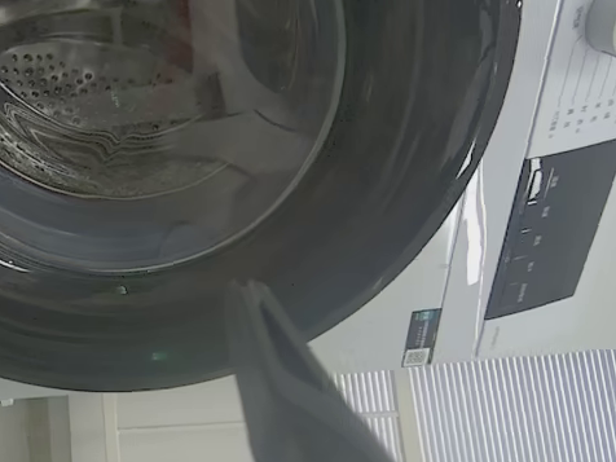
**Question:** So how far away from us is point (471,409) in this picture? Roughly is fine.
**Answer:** 198 centimeters

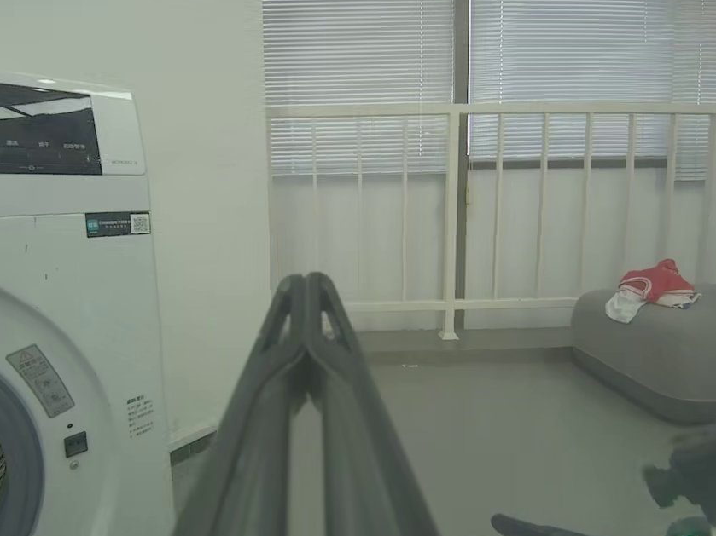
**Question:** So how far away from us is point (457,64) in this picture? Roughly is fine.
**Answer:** 171 centimeters

